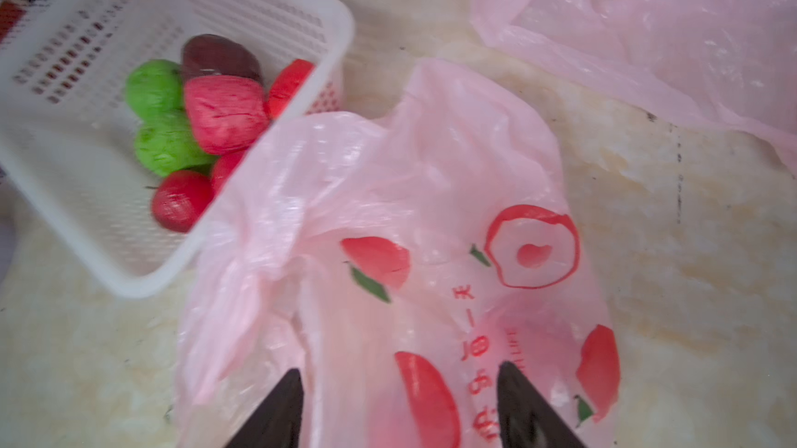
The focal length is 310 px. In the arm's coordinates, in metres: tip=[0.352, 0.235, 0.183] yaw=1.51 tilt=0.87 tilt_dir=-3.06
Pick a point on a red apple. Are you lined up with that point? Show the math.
Red apple: pixel (183, 196)
Where the gripper would land if lowered straight down: (427, 369)
Offset right in the image ≈ -0.206 m
Offset up in the image ≈ 0.130 m
Image right, in the arm's axes = (cos(yaw), sin(yaw)) = (cos(1.51), sin(1.51)) = (0.061, 0.998)
Image up, in the arm's axes = (-sin(yaw), cos(yaw)) = (-0.998, 0.061)
Move = offset right × image right + offset up × image up = -0.206 × (0.061, 0.998) + 0.130 × (-0.998, 0.061) = (-0.142, -0.198) m
Target = tip + move = (0.352, 0.235) + (-0.142, -0.198) = (0.210, 0.037) m
Distance to move = √((-0.142)² + (-0.198)²) = 0.244 m
Lined up (within 0.02 m)? 0.244 ≥ 0.02, so no
